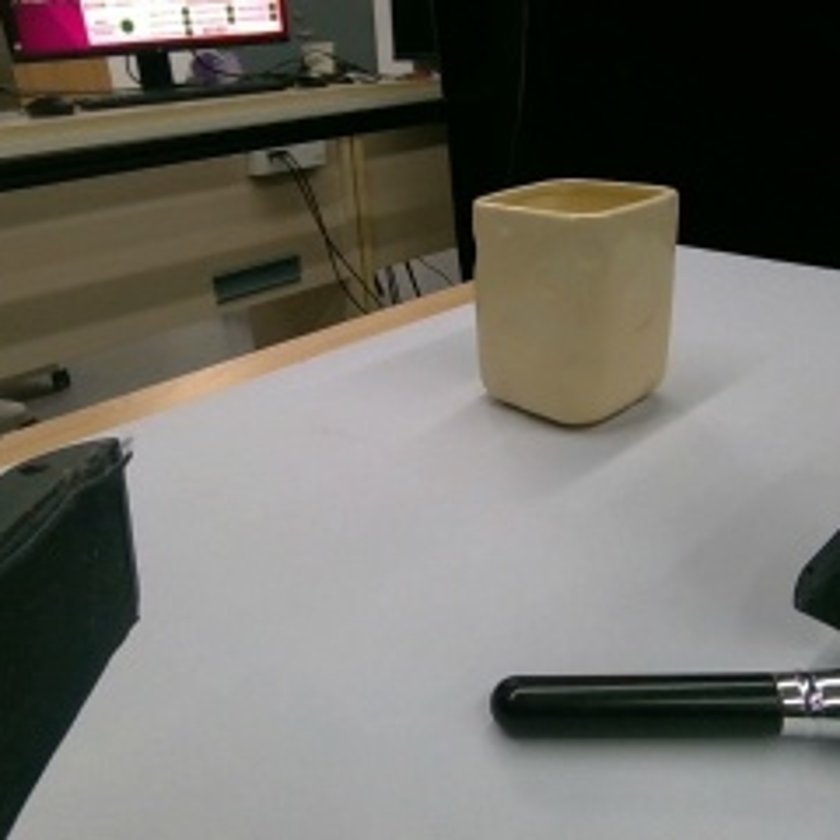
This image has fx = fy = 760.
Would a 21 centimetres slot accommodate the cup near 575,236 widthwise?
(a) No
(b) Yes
b
